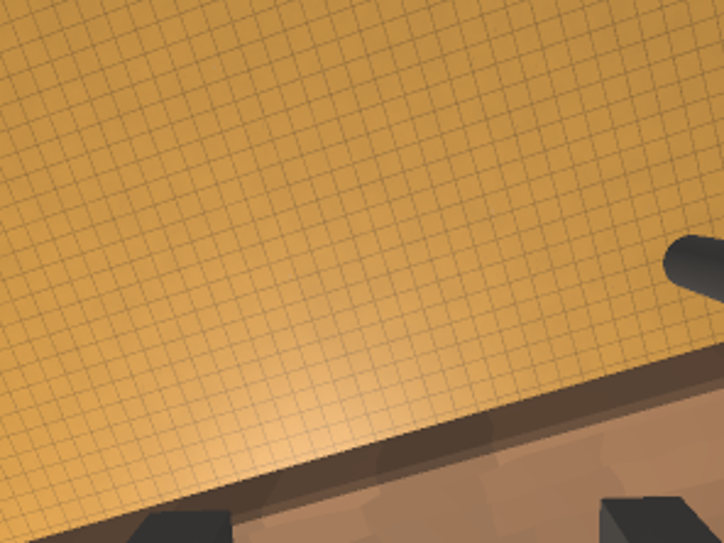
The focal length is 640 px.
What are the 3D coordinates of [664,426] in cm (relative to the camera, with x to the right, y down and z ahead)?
(7.7, 4.0, 15.6)

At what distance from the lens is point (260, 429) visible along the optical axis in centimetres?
117.3

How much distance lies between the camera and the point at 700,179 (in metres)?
1.034

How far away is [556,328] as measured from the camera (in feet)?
3.573

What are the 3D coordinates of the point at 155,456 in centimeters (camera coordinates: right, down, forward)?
(-38.1, 34.7, 120.2)

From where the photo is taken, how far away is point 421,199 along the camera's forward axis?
1.091 metres

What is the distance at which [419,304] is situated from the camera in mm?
1112

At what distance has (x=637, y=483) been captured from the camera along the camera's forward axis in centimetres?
15.8

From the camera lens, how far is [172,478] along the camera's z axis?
1.204 metres

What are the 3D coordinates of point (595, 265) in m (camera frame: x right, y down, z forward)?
(0.398, -0.008, 1.069)

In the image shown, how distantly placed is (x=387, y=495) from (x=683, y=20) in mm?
1082

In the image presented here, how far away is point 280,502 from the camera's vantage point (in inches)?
6.79

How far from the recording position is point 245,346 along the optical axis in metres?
1.157
